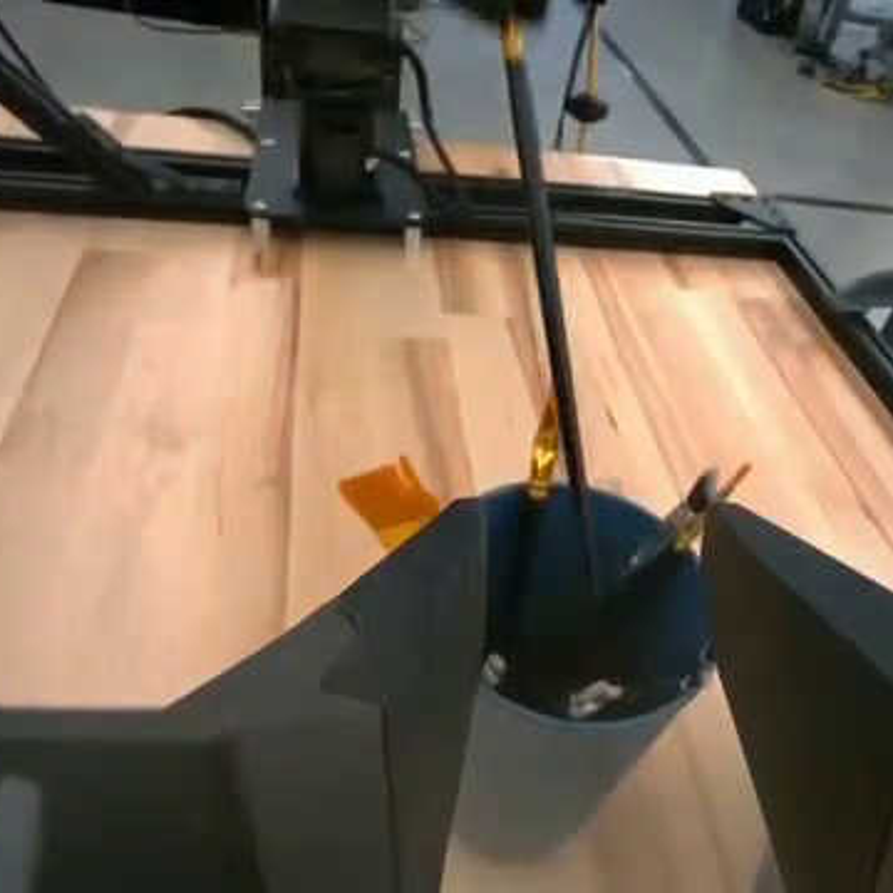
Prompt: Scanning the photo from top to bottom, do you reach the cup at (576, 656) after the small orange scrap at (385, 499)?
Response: yes

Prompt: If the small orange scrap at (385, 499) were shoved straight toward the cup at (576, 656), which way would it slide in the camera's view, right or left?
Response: right

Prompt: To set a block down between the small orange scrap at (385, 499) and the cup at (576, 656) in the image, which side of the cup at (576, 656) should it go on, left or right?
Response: left

